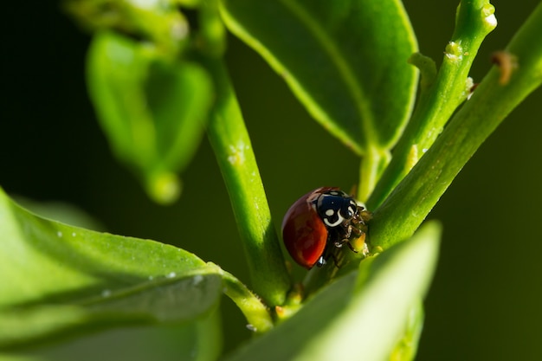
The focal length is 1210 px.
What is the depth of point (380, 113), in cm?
7.7
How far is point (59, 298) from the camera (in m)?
0.062
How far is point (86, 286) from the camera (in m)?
0.063
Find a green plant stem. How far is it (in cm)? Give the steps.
Location: (246, 192)
Endpoints: (211, 61), (275, 305)
Size in pixels = √((275 - 211)² + (305 - 61)²) = 252 px
Actual size ≈ 1.3 cm
Distance = focal length · actual size / size in pixels = 1210 · 1.3 / 252 = 6.2 cm
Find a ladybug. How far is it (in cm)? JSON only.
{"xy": [322, 225], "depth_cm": 7.8}
